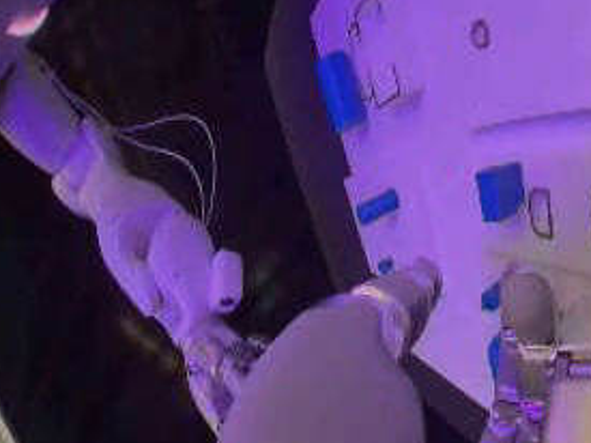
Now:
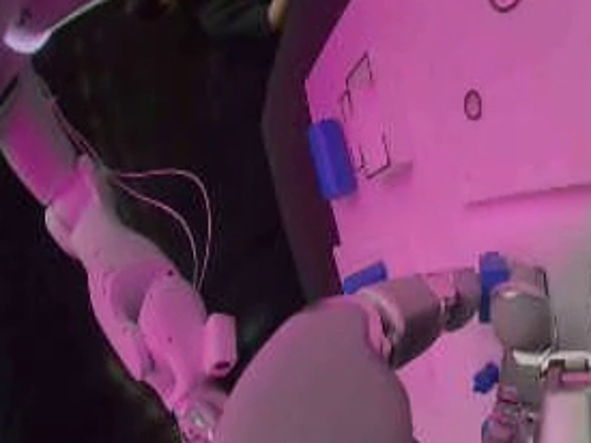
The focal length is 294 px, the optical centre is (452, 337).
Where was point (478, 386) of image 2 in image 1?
[487, 303]
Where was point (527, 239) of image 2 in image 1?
[531, 162]
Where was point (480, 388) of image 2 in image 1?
[489, 305]
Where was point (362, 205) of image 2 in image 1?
[372, 134]
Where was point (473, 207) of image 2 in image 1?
[481, 132]
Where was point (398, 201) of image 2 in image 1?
[408, 127]
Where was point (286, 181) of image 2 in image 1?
[294, 116]
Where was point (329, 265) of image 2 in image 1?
[341, 196]
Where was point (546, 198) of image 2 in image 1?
[550, 124]
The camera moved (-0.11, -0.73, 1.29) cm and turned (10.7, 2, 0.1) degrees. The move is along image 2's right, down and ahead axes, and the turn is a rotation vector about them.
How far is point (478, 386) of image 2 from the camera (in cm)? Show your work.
Match in image 1: (487, 303)
Lens distortion: too large to triangulate
Depth ≈ 19.6 cm
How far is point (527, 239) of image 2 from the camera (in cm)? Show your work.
Match in image 1: (531, 162)
Lens distortion: too large to triangulate
Depth ≈ 14.0 cm
